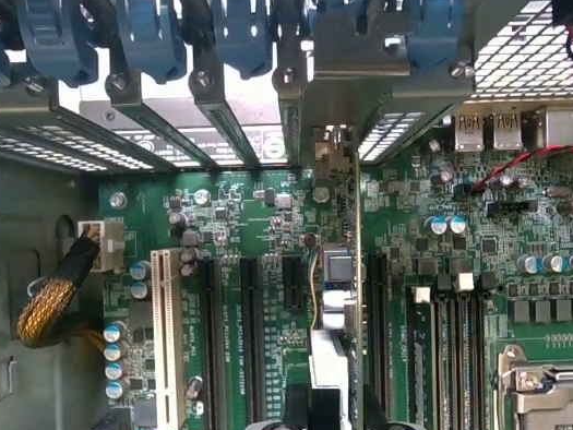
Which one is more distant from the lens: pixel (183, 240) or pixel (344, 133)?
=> pixel (183, 240)
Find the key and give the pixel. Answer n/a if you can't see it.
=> n/a
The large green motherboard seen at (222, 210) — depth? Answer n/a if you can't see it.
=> 21 centimetres
